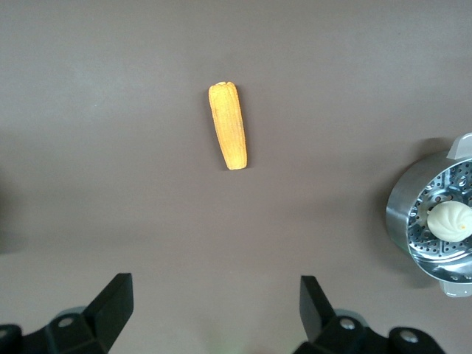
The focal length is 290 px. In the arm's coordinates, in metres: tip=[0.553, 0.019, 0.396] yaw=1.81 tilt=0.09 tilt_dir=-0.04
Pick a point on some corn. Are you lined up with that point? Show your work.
Corn: at (223, 99)
Spot straight below the gripper: (235, 169)
Error right in the picture ≈ -0.016 m
Error up in the picture ≈ 0.123 m
Picture right, in the arm's axes = (cos(yaw), sin(yaw)) = (cos(1.81), sin(1.81)) = (-0.237, 0.972)
Picture up, in the arm's axes = (-sin(yaw), cos(yaw)) = (-0.972, -0.237)
Move = error right · picture right + error up · picture up = -0.016 · (-0.237, 0.972) + 0.123 · (-0.972, -0.237) = (-0.116, -0.045) m
New position = tip + move = (0.553, 0.019) + (-0.116, -0.045) = (0.437, -0.026) m
Length of the move = √((-0.116)² + (-0.045)²) = 0.124 m
Lined up (within 0.02 m)? 0.124 ≥ 0.02, so no
